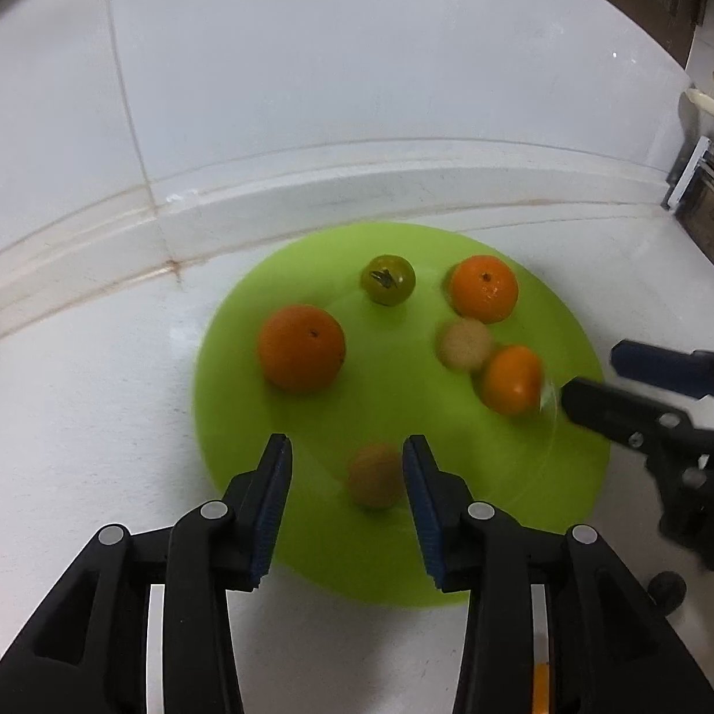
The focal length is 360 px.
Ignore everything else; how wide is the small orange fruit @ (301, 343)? 39 millimeters
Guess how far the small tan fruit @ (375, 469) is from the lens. 133 millimeters
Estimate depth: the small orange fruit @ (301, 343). 150 millimeters
